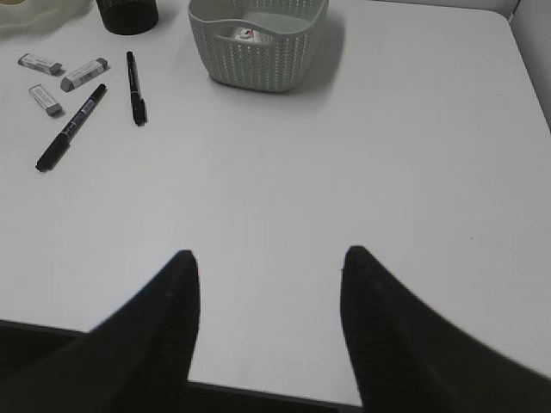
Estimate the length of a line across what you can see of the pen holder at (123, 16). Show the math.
Real span: about 7.4 cm
Edges: (102, 17), (157, 17)
Span in the image = 157 - 102 = 55 px
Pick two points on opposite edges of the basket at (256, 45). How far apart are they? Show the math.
Real span: about 13.9 cm
Edges: (196, 46), (317, 46)
Span in the image = 317 - 196 = 121 px
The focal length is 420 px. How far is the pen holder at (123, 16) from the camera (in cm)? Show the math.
Distance = focal length * real span / span in the image = 420 * 7.4 / 55 = 56.5 cm
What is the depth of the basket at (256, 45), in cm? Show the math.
Distance = focal length * real span / span in the image = 420 * 13.9 / 121 = 48.2 cm
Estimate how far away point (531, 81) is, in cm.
57.0
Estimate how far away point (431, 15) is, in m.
0.632
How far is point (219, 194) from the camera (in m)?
0.420
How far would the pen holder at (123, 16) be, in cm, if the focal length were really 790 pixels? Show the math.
Distance = focal length * real span / span in the image = 790 * 7.4 / 55 = 106.3 cm
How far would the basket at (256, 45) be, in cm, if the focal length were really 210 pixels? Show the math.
Distance = focal length * real span / span in the image = 210 * 13.9 / 121 = 24.1 cm
